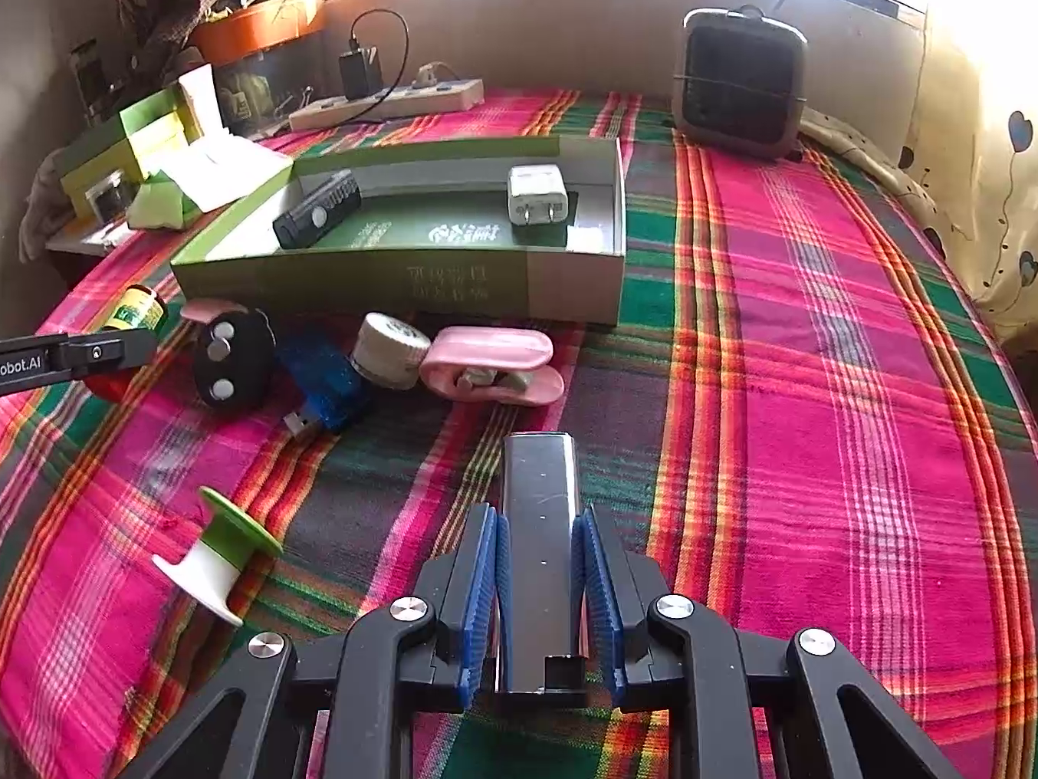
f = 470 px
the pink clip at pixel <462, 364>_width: 2.6 cm
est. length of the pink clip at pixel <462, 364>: 4.8 cm
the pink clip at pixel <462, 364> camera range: 15.7 cm
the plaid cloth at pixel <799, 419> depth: 16.0 cm
